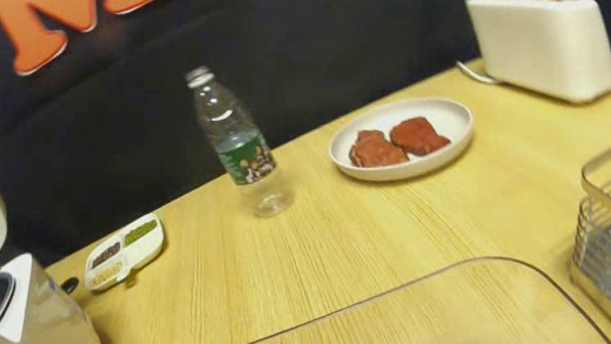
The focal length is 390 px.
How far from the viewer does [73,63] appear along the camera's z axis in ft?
1.82

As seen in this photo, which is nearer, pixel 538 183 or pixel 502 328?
pixel 502 328

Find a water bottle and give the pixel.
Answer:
(239, 141)

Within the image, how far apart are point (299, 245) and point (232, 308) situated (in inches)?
4.28

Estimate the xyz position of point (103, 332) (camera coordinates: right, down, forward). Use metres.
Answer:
(-0.257, 0.234, 0.396)

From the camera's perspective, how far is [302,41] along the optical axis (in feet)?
2.12

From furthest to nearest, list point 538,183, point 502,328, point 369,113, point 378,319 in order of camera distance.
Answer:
point 369,113 > point 538,183 > point 378,319 > point 502,328

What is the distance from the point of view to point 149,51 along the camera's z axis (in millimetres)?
587

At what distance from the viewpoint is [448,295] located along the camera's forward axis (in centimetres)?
27.1

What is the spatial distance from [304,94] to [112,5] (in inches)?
15.51

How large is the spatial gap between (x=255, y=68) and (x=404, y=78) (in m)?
0.29

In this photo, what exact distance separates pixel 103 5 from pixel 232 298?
1.887 ft

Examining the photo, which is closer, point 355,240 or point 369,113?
point 355,240

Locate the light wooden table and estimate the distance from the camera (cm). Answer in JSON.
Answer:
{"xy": [333, 258], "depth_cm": 37.1}

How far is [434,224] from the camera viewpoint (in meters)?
0.35

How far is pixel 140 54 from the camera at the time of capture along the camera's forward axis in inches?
23.03

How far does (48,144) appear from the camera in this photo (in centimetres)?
59.4

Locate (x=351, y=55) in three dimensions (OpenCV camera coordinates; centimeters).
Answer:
(9.3, -24.8, 67.9)

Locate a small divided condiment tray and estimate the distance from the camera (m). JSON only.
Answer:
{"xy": [123, 250], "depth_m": 0.553}

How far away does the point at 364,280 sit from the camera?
325 millimetres
